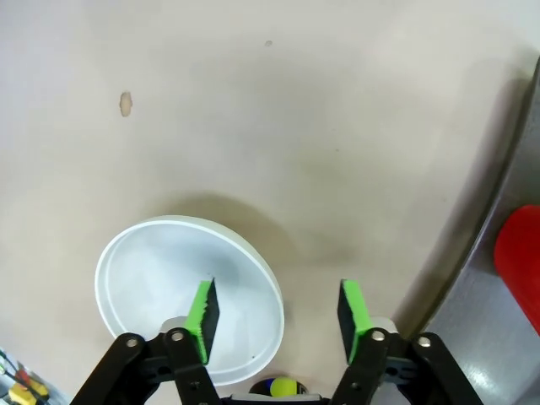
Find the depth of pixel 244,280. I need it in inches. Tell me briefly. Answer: 7 in, roughly.
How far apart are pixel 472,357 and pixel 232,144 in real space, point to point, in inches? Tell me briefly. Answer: About 11 in.
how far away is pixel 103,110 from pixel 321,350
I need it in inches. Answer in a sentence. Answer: The distance is about 9 in.
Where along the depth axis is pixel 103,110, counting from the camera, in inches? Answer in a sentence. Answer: That's 7 in.
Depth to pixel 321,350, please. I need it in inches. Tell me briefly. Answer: Close to 9 in.
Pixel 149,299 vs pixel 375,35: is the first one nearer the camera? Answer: nope
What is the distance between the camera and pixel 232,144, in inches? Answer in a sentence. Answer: That's 7 in.
